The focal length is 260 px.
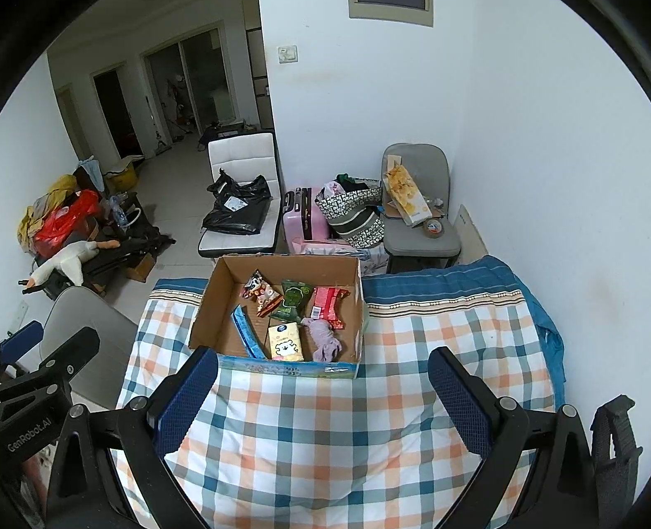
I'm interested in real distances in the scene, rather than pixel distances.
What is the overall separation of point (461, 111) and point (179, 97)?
4.73 m

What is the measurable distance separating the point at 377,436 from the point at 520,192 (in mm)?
856

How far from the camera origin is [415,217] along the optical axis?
1.20 m

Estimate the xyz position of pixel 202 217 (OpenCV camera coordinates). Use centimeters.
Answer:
(-112.5, -44.1, 212.8)

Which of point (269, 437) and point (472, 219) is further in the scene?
point (472, 219)

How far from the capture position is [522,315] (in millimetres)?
518

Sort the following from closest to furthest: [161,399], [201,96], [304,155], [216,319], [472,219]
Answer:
[161,399] → [216,319] → [472,219] → [304,155] → [201,96]

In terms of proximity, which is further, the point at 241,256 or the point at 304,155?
the point at 304,155

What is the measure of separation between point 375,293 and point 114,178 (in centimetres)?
375.2

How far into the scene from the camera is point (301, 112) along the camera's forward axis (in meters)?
1.12

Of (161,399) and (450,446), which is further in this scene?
(450,446)

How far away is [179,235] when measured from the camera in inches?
77.85

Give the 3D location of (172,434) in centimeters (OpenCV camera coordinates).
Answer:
(-5.2, 5.7, 6.0)

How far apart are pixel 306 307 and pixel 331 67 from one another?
3.525ft

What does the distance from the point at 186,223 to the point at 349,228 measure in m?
1.65

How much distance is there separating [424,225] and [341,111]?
0.71m

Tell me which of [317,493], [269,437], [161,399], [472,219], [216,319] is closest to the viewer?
[161,399]

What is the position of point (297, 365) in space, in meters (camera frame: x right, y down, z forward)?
(-0.050, 0.177, 0.425)

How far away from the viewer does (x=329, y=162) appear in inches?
52.11

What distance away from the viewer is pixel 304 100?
1.07 metres

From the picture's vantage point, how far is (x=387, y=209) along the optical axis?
1323 millimetres

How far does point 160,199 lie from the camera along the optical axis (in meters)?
2.42

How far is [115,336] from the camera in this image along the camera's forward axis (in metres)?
0.71
